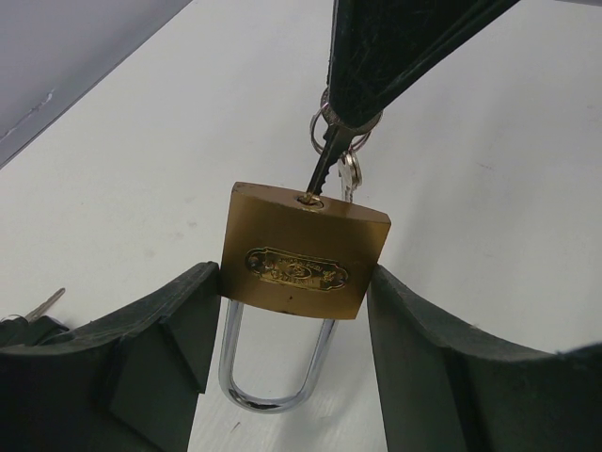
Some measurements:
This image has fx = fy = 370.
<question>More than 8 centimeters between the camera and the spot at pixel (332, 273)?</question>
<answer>yes</answer>
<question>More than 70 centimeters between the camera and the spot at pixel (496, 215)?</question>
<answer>no</answer>
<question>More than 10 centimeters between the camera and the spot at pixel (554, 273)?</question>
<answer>yes</answer>
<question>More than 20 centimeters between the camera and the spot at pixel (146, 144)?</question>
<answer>yes</answer>
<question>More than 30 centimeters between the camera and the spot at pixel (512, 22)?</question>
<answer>yes</answer>
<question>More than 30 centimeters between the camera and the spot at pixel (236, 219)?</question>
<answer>no</answer>
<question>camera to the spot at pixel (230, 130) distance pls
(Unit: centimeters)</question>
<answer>About 41.0 centimeters.</answer>
